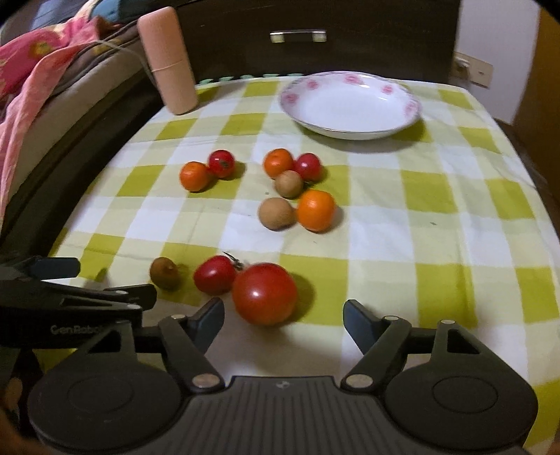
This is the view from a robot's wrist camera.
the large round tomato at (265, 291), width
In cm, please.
Approximately 4.1 centimetres
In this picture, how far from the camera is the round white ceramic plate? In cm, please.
Approximately 31.6 centimetres
